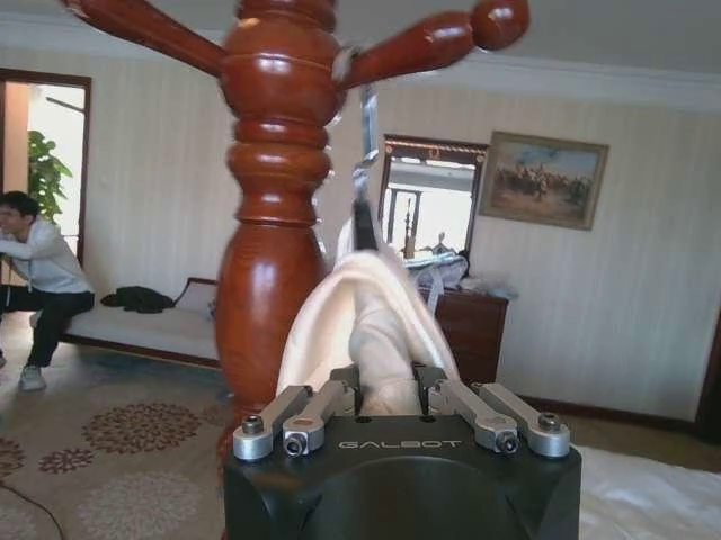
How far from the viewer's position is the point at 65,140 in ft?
12.26

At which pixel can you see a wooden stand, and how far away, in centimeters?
[272, 225], 33.9 centimeters

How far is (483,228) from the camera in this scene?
330.7 cm

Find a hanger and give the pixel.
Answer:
(366, 219)

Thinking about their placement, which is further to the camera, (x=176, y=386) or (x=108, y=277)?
(x=108, y=277)

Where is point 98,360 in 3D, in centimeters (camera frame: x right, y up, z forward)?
(-196.2, -63.1, 326.4)

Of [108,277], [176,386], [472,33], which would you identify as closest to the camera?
[472,33]

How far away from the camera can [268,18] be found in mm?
306

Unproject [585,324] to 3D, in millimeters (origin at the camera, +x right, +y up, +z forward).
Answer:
(1658, -367, 3301)

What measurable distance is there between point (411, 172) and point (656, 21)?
1.64 m

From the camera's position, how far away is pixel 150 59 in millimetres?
3431

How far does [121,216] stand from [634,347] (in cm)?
414.0

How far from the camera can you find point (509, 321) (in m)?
3.36

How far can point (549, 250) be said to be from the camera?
10.739 ft

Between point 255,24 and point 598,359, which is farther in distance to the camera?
point 598,359

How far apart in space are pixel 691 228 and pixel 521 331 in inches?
54.76

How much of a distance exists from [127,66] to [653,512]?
4.16m

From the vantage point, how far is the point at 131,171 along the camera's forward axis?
3.56 m

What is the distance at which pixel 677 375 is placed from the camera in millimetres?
3262
